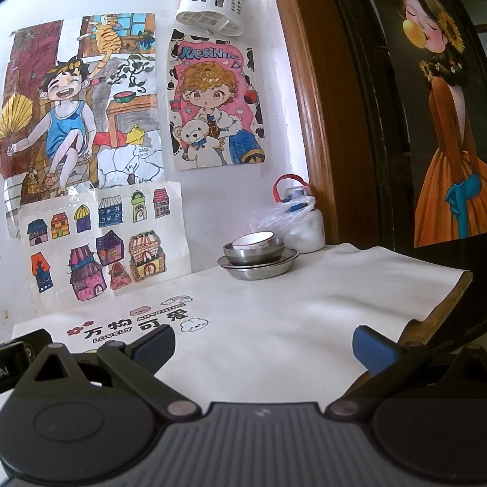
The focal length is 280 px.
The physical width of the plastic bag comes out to 0.075 m.
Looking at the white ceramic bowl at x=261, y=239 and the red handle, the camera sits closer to the white ceramic bowl.
